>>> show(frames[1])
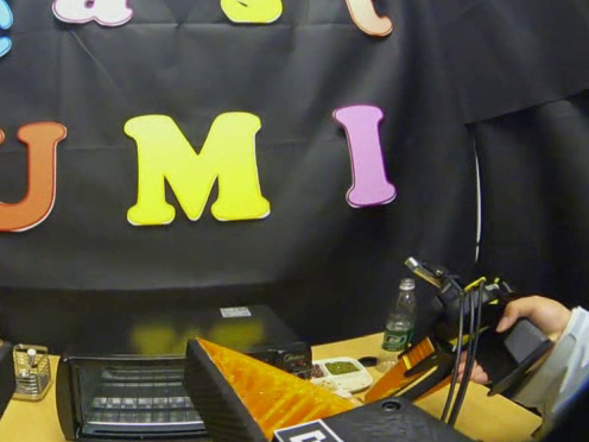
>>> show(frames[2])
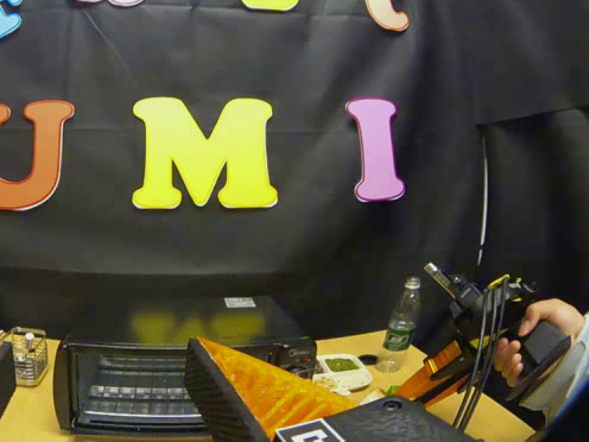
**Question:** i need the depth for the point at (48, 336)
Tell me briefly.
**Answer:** The point at (48, 336) sits 70.1 cm from the camera.

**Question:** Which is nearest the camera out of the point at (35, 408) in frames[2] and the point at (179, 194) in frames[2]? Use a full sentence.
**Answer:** Looking at the point at (35, 408) in frames[2] and the point at (179, 194) in frames[2], the camera sits closer to the point at (35, 408) in frames[2].

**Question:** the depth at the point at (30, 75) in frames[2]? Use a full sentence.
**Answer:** The estimated depth of the point at (30, 75) in frames[2] from the camera is 67.1 cm.

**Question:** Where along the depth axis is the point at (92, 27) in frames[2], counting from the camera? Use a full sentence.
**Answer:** The camera sees the point at (92, 27) in frames[2] at a depth of 72.1 cm.

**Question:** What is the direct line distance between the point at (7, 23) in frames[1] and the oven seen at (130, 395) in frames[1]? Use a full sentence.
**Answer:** A straight line from the point at (7, 23) in frames[1] to the oven seen at (130, 395) in frames[1] would be 105.1 cm long.

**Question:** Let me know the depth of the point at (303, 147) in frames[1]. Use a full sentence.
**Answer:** The depth of the point at (303, 147) in frames[1] is 91.8 cm.

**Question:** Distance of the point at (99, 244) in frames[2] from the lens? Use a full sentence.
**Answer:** The distance from the camera to the point at (99, 244) in frames[2] is 73.3 cm.

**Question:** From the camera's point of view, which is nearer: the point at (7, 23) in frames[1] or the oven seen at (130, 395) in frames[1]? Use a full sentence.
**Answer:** Of the oven seen at (130, 395) in frames[1] and the point at (7, 23) in frames[1], the one nearer the lens is the oven seen at (130, 395) in frames[1].

